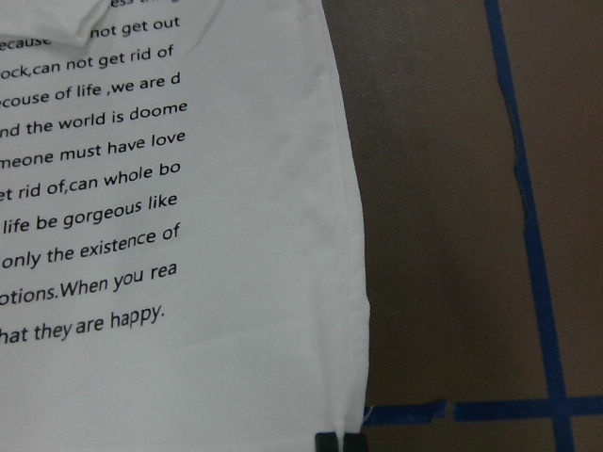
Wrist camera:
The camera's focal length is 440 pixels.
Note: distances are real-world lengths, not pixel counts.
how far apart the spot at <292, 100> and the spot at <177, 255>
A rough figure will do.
Around 11 centimetres.
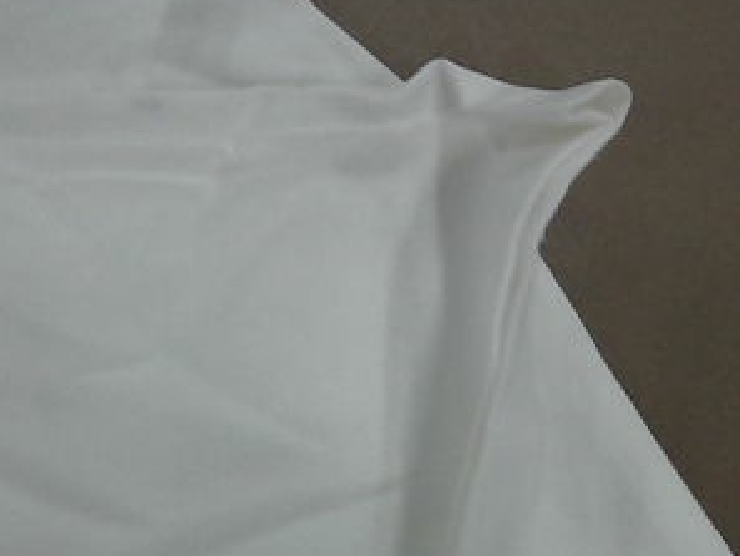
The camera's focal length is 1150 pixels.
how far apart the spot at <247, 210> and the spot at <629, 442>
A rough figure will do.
Around 9 centimetres.
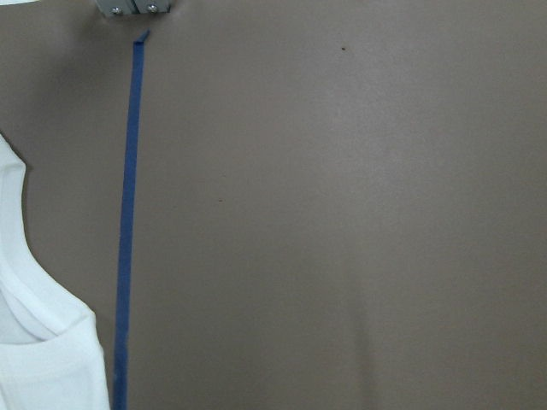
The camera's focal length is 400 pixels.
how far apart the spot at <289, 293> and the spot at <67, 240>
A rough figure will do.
Around 18 centimetres.
